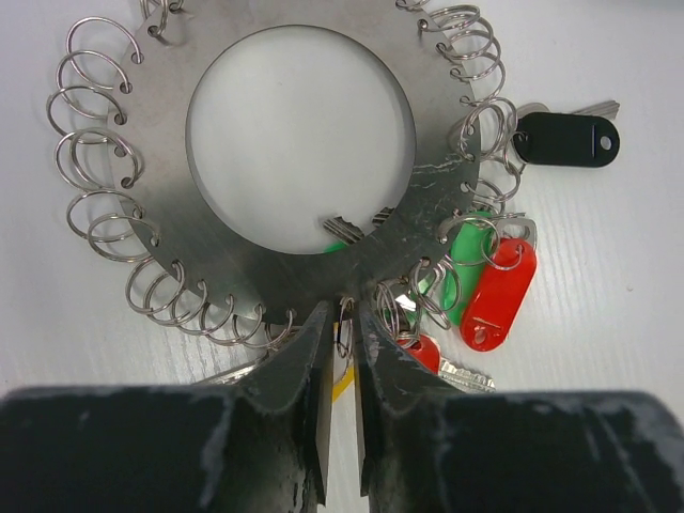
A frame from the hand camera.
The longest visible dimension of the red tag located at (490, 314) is 4.8 cm.
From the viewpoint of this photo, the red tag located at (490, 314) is 16.7 cm away.
